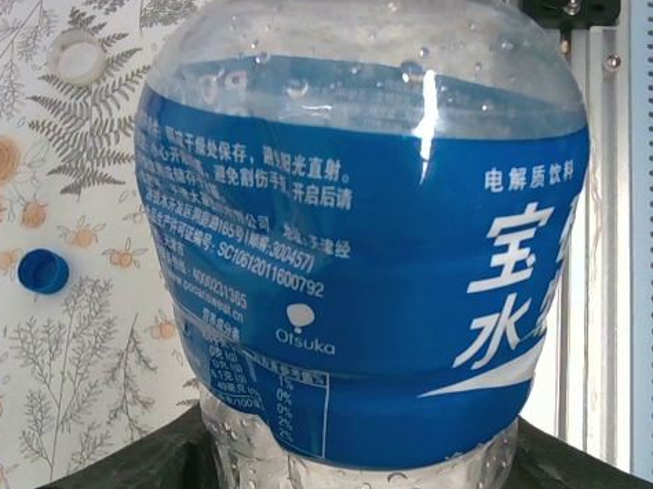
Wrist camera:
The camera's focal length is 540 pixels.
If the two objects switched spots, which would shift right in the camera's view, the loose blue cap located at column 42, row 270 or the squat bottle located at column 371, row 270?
The loose blue cap.
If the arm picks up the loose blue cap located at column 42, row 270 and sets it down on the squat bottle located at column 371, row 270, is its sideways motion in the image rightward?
Yes.
